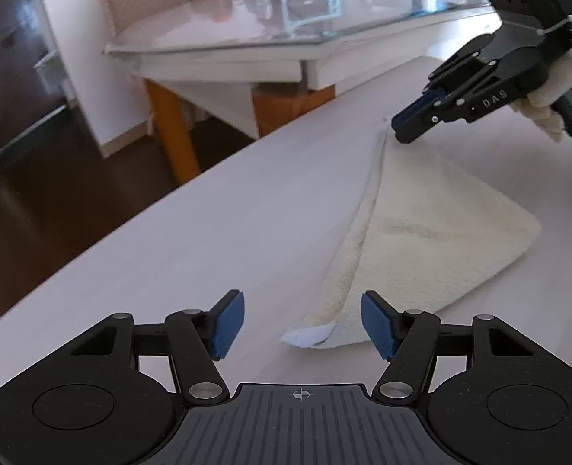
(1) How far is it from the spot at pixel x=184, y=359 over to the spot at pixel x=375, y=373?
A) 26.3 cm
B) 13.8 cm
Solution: B
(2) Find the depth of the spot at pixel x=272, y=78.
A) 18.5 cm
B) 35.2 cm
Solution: B
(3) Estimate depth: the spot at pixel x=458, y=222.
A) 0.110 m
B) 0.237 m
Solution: B
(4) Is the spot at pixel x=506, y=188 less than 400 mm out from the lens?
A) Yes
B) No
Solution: A
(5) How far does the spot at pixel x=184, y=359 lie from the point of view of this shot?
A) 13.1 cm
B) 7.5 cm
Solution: B
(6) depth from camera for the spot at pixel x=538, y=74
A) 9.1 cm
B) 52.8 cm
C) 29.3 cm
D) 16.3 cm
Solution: D
